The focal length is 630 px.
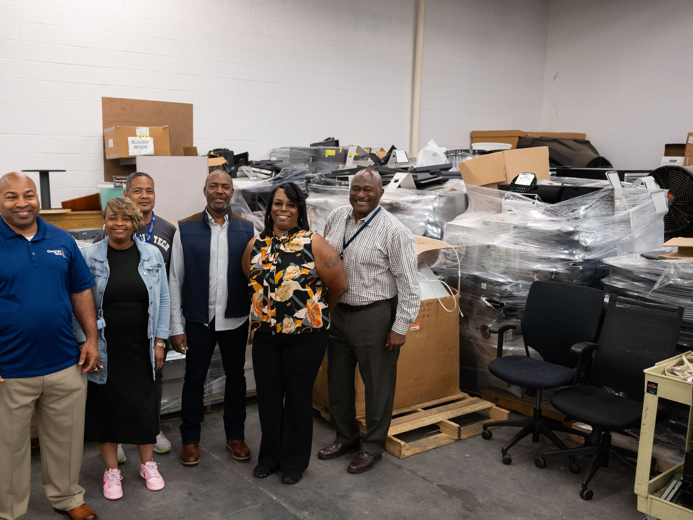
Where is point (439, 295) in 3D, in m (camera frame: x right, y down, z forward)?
(0.54, 0.21, 3.70)

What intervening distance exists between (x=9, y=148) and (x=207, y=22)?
2209 mm

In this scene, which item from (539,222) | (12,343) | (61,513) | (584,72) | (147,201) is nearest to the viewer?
(12,343)

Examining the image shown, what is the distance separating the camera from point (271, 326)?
2.65 m

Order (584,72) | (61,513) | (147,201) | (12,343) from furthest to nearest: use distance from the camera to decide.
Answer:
1. (584,72)
2. (147,201)
3. (61,513)
4. (12,343)

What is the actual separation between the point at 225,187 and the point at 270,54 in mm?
4131

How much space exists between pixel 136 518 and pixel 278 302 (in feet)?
3.48

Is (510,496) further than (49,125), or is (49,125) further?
(49,125)

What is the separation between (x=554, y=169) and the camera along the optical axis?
6529 millimetres

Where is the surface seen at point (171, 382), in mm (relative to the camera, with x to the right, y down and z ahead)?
(-994, 698, 3487)

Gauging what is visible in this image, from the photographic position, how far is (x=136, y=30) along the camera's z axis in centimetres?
561

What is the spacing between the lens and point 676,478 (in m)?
2.65

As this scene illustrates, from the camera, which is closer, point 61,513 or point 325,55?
point 61,513

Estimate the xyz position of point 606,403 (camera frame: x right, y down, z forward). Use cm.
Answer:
(118, 65, 292)

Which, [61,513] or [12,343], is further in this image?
[61,513]

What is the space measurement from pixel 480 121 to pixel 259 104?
3.45 metres

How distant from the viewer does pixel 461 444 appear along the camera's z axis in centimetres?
335

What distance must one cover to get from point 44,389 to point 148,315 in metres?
0.50

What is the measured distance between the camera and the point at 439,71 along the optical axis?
8085mm

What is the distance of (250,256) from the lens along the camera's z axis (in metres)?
2.75

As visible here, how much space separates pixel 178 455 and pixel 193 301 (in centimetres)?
85

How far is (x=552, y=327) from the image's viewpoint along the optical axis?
3390mm

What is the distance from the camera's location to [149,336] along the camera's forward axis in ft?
8.43
